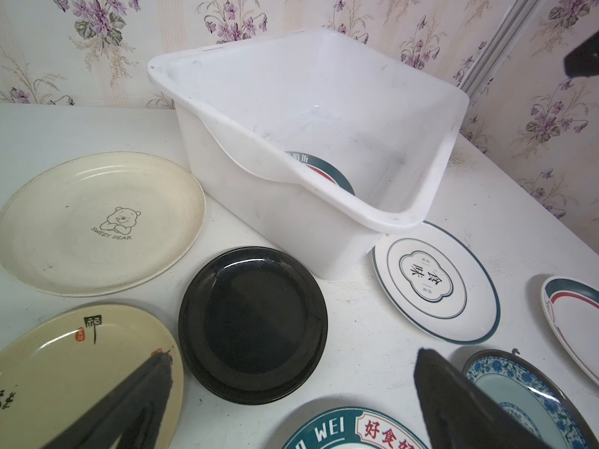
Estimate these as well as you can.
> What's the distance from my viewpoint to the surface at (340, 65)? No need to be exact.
Roughly 53 cm.
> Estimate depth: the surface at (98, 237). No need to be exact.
Roughly 29 cm.
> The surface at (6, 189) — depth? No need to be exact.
Roughly 30 cm.
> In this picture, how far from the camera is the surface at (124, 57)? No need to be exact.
Roughly 43 cm.
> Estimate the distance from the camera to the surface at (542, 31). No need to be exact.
Roughly 59 cm.
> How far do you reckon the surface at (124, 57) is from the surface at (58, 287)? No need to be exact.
Roughly 38 cm.
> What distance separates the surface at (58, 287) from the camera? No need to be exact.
Roughly 25 cm.
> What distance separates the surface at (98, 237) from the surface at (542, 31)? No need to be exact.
Roughly 96 cm.
